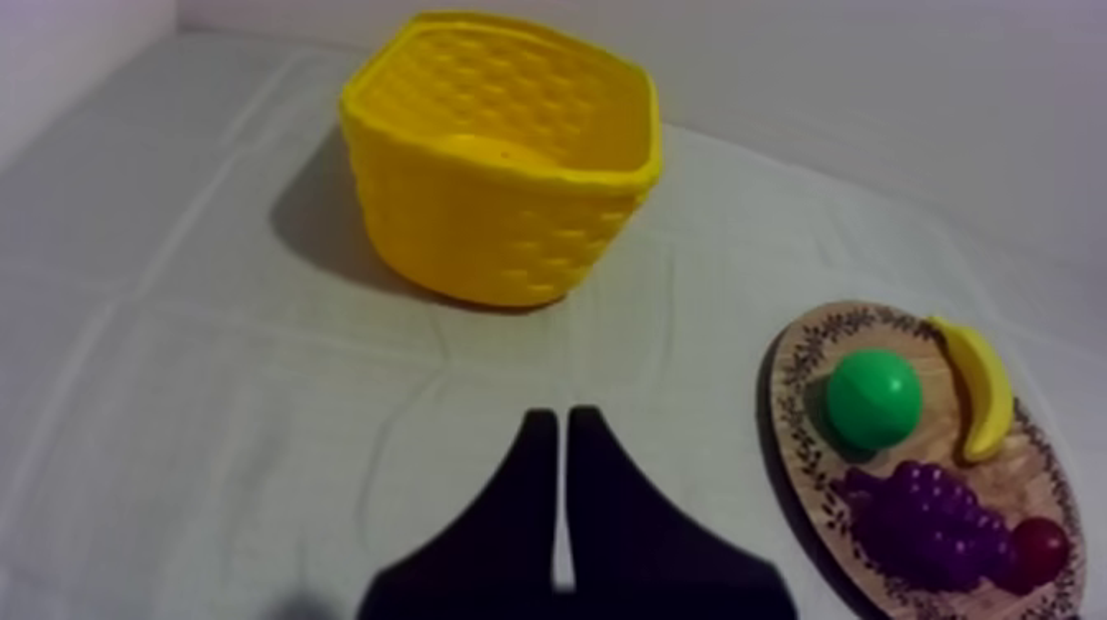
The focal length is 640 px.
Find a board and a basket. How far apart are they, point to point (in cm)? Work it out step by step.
Board: at (789, 413), depth ≈ 39.3 cm
Basket: at (495, 231), depth ≈ 36.1 cm
Gap across the image ≈ 21.8 cm
Depth gap = 39.3 - 36.1 = 3.2 cm
Total distance = √(gap across the image² + depth gap²) = √(21.8² + 3.2²) = 22.0 cm
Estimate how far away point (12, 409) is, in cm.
26.1
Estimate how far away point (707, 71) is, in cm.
66.7
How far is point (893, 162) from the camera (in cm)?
71.6
